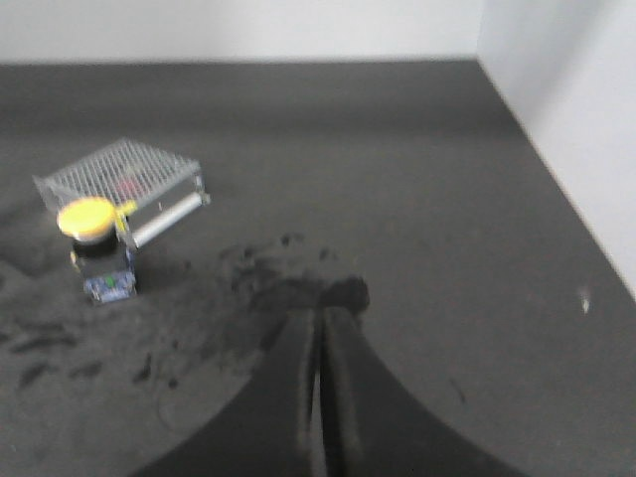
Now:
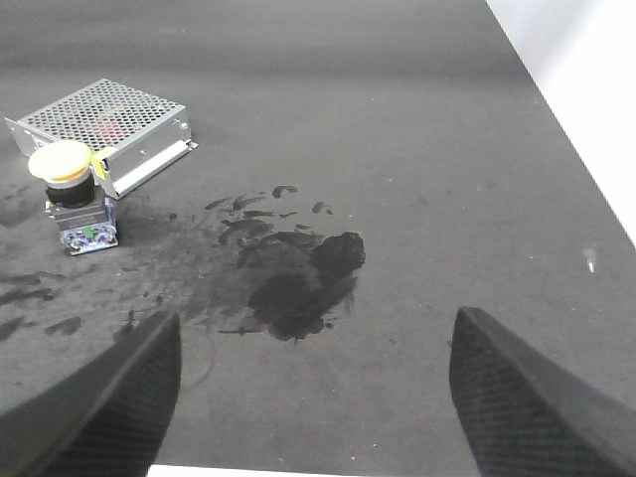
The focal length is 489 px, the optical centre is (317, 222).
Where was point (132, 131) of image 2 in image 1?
[151, 188]
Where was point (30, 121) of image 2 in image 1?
[56, 180]
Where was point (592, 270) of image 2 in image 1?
[587, 309]
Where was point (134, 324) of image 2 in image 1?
[152, 367]
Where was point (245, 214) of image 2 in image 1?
[256, 262]
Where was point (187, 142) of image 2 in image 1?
[201, 196]
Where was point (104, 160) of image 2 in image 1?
[125, 215]
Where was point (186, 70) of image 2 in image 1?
[200, 130]
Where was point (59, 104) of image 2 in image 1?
[83, 164]
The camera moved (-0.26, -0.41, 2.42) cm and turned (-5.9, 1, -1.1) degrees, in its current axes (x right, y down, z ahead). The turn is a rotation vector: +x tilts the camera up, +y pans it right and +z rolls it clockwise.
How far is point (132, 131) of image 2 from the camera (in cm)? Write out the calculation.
Same point in image 1: (151, 188)
Lens distortion: small
Without the rotation = (151, 188) rotated by (5.9, -1, 1.1) degrees = (140, 133)
Disparity in x = 140 - 132 = 8 px, too small to triangulate
Depth ≈ 41.8 cm
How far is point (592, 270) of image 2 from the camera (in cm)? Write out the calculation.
Same point in image 1: (587, 309)
Lens distortion: small
Without the rotation = (587, 309) rotated by (5.9, -1, 1.1) degrees = (571, 262)
Disparity in x = 571 - 592 = -21 px
Pixels from centre = 571 - 317 = 254 px
Depth = (focal length * move right - pixels from centre * move ahead) / disparity = (489 * (-0.26) - 254 * 2.42) / (-21) = (-127.14 - 614.68) / (-21) = -741.82 / (-21) = 35.3 cm
